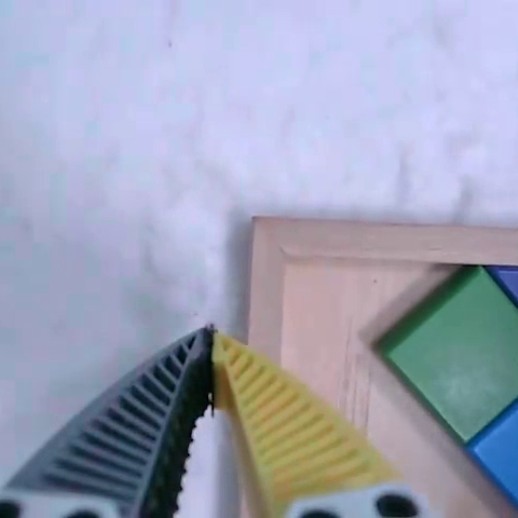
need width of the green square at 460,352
3.1 cm

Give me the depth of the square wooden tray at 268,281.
11.8 cm

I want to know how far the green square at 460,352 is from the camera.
11.9 cm

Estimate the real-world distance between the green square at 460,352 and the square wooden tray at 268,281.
4.9 cm

